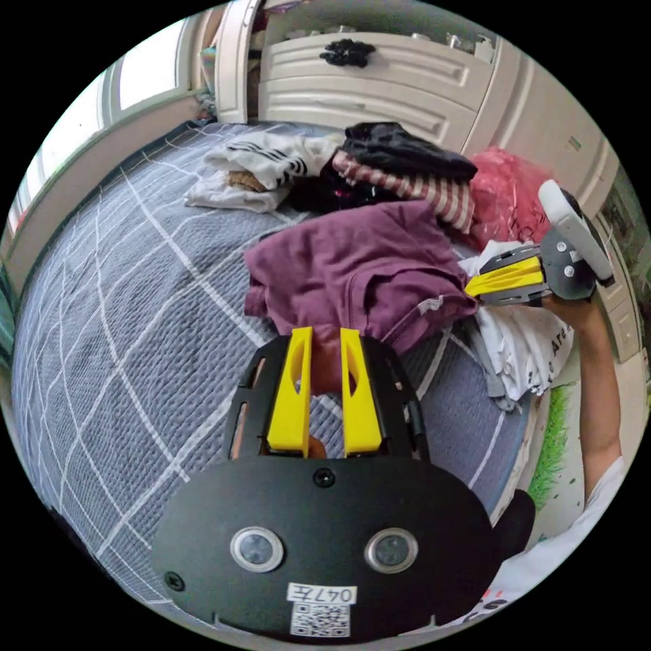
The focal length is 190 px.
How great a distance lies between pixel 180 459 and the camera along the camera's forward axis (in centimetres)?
14.4

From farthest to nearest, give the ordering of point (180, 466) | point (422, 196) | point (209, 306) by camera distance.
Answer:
point (422, 196) > point (209, 306) > point (180, 466)

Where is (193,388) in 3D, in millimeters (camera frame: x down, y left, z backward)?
(65, 154, -179)

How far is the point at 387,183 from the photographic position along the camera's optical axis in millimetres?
270

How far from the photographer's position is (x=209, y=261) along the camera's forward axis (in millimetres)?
240

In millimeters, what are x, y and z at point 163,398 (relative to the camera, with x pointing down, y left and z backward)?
(81, 198, -167)

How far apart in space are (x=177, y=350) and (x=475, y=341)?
16.18 inches

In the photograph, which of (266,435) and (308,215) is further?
(308,215)

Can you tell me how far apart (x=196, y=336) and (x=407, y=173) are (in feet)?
1.424

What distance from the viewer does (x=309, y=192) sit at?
0.990 ft

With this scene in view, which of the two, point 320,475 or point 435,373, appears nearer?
point 320,475

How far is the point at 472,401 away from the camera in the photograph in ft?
0.695

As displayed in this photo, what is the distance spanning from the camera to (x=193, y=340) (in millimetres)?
200

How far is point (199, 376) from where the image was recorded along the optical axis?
186 mm

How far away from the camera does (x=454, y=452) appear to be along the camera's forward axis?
18.2 cm

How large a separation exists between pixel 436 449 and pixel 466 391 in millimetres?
92

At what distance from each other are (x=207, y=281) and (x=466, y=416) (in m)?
0.403

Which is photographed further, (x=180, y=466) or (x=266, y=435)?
(x=180, y=466)

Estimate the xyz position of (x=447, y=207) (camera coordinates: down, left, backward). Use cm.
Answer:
(-23.3, -22.4, -27.3)

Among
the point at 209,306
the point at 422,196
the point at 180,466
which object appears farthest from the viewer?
the point at 422,196

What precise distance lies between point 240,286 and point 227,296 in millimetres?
21

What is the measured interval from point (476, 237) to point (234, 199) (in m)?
0.504

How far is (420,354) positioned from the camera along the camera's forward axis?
9.08 inches
